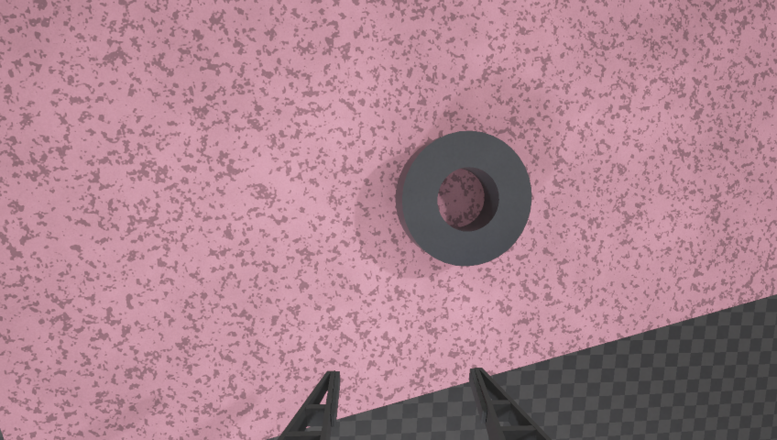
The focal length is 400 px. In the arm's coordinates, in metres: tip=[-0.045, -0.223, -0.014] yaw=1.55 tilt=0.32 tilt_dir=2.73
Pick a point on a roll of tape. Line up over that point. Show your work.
Roll of tape: at (496, 210)
Spot straight below the gripper: (378, 309)
Error right in the image ≈ 0.059 m
Error up in the image ≈ 0.054 m
Image right, in the arm's axes = (cos(yaw), sin(yaw)) = (cos(1.55), sin(1.55)) = (0.021, 1.000)
Image up, in the arm's axes = (-sin(yaw), cos(yaw)) = (-1.000, 0.021)
Move = error right × image right + error up × image up = 0.059 × (0.021, 1.000) + 0.054 × (-1.000, 0.021) = (-0.053, 0.060) m
Goal = tip + move = (-0.045, -0.223) + (-0.053, 0.060) = (-0.098, -0.163) m
Length of the move = √((-0.053)² + 0.060²) = 0.080 m
Lined up before moving (within 0.02 m)? 0.080 ≥ 0.02, so no
